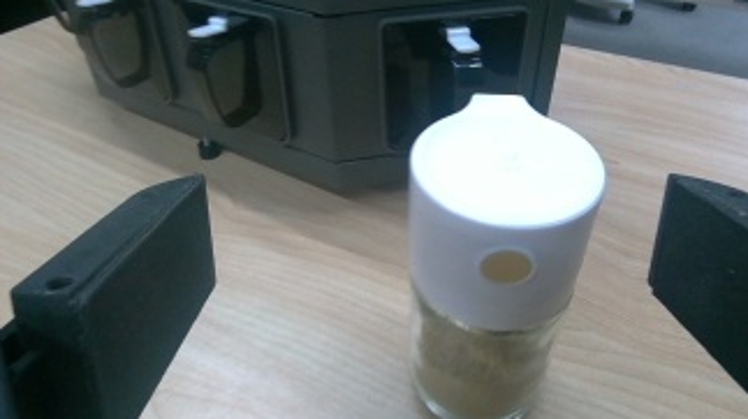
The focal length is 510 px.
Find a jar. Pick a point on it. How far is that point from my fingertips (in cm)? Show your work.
Where the fingertips would meet: at (428, 191), depth ≈ 11.2 cm
Jar: at (506, 172), depth ≈ 16.2 cm
Ahead = object depth - fingertip depth = 16.2 - 11.2 = 5.0 cm
Right of the fingertips ≈ 2.9 cm
Down from the fingertips ≈ -0.3 cm
Distance = √(ahead² + right² + down²) = √(5.0² + 2.9² + (-0.3)²) = 5.8 cm
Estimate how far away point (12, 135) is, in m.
0.43
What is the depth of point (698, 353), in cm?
25.7
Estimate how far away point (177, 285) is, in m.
0.08
